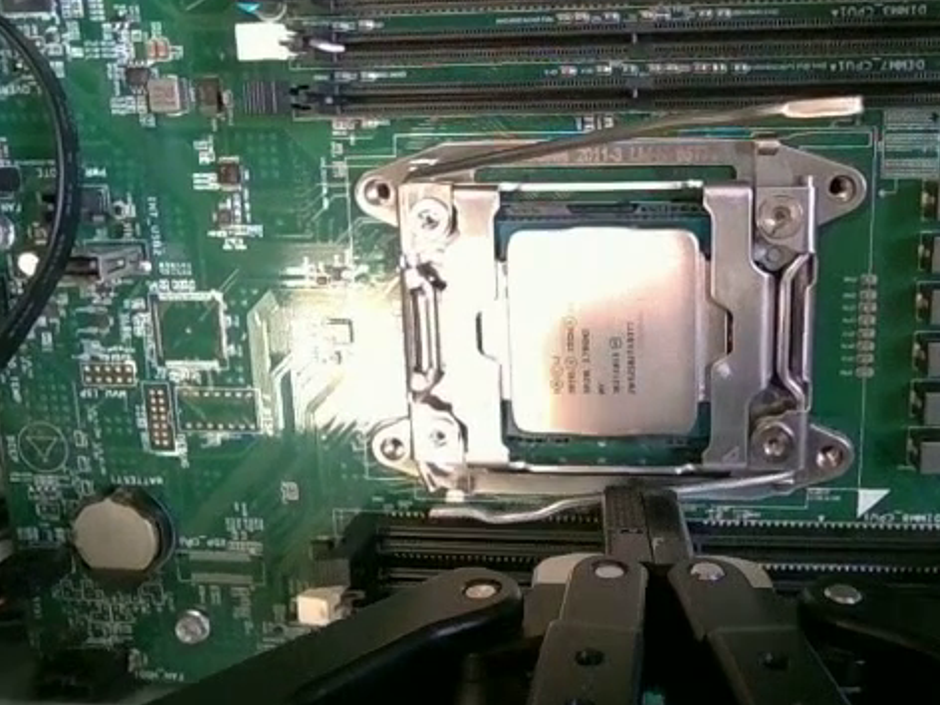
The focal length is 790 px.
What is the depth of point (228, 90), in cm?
16.2
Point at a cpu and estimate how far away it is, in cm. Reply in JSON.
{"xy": [602, 331], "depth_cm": 15.6}
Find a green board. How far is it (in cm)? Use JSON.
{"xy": [204, 291], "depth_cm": 17.1}
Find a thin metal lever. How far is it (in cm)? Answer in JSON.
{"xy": [622, 130], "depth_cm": 14.5}
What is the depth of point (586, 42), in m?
0.152
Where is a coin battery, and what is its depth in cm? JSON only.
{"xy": [118, 532], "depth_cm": 17.7}
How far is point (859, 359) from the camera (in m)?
0.160
